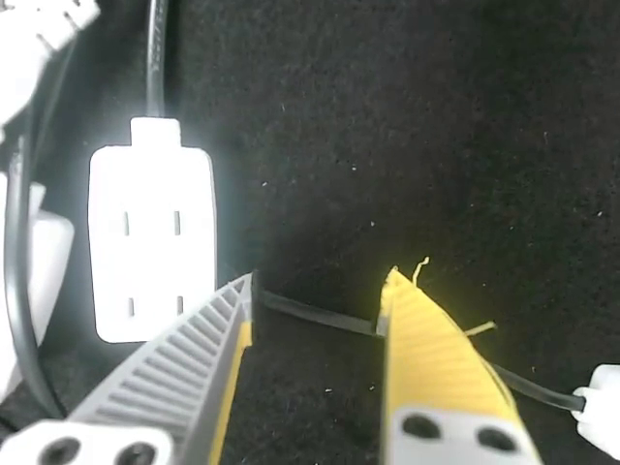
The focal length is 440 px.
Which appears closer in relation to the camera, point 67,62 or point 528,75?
point 67,62

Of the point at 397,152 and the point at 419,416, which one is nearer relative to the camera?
the point at 419,416

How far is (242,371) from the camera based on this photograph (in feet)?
0.48

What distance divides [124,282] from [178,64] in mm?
64

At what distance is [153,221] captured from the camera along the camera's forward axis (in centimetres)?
11.9

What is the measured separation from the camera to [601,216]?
0.15 m

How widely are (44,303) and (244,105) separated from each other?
81mm

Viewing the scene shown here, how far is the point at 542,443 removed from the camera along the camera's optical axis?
0.538 feet

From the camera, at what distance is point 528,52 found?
14.1cm

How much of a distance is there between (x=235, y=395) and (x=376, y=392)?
0.05 metres

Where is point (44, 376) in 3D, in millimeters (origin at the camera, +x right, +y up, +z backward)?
(-75, -44, -130)

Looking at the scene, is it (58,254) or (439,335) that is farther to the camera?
(58,254)

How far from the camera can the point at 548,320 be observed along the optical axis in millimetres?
156

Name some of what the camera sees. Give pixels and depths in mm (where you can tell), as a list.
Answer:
- white outlet socket (151, 233): 119 mm
- thin black cable (310, 315)

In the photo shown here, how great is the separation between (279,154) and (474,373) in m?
0.08

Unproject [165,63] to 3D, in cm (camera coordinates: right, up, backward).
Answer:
(-3.8, 4.7, -12.6)

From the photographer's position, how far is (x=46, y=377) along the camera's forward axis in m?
0.13

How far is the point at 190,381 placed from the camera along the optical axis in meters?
0.09
